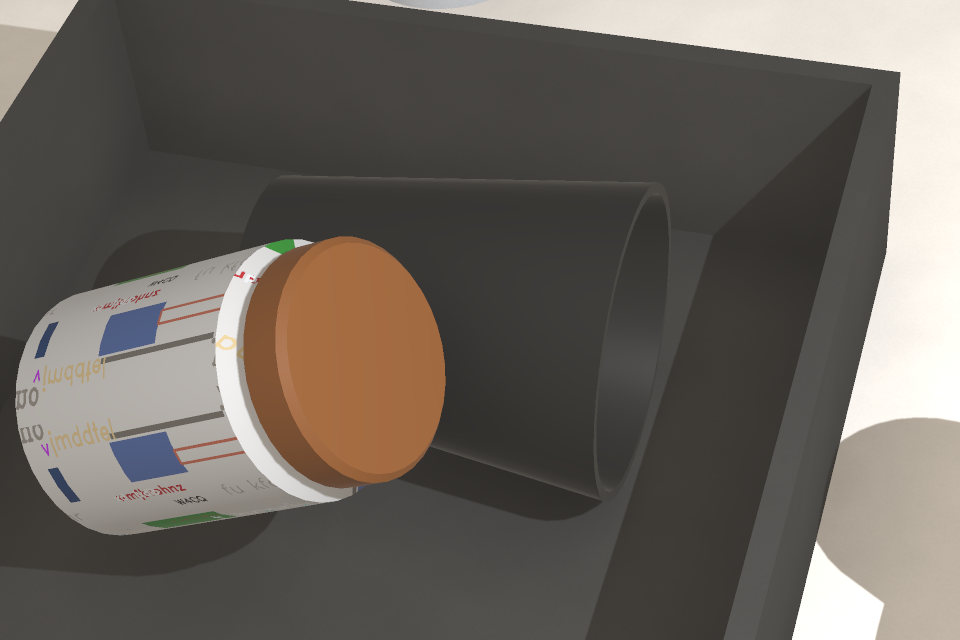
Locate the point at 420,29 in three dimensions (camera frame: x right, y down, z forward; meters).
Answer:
(-0.019, -0.091, 0.720)

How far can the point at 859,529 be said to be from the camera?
664mm

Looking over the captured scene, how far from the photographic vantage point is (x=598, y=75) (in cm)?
71.2

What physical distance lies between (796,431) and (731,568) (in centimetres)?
7.5

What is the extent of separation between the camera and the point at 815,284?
0.729 metres

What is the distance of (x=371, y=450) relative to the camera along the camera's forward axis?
0.577 metres

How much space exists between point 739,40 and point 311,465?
0.313 meters

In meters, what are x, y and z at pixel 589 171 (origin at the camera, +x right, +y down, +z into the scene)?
(0.035, -0.048, 0.743)

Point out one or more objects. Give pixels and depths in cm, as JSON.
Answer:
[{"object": "cup", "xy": [516, 306], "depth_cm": 61.9}]

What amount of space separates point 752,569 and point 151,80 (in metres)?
0.306

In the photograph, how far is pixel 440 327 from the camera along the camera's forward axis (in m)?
0.627

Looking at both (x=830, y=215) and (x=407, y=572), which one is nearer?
(x=407, y=572)

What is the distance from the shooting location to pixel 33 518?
684mm

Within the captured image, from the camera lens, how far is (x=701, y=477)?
26.66 inches

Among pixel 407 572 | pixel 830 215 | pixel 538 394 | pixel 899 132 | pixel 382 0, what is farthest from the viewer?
pixel 382 0

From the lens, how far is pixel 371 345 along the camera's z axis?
0.584 metres

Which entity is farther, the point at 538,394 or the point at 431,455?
the point at 431,455

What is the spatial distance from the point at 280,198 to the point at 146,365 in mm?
91
